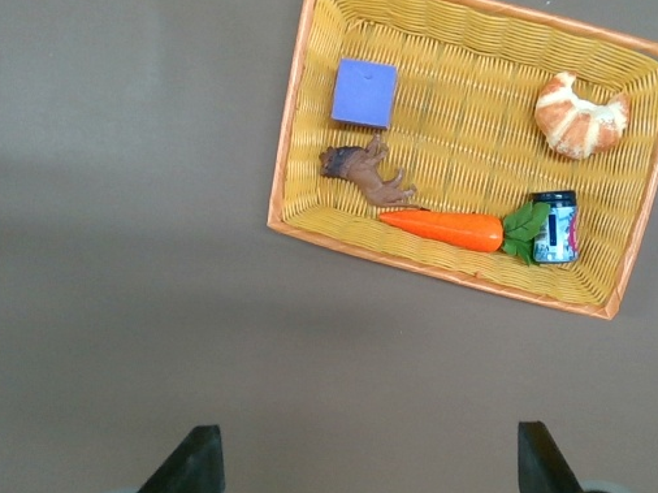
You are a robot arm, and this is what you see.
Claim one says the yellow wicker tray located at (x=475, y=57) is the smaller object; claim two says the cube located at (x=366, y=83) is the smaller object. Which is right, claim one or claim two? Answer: Claim two
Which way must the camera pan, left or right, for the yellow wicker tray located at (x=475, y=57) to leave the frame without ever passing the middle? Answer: Left
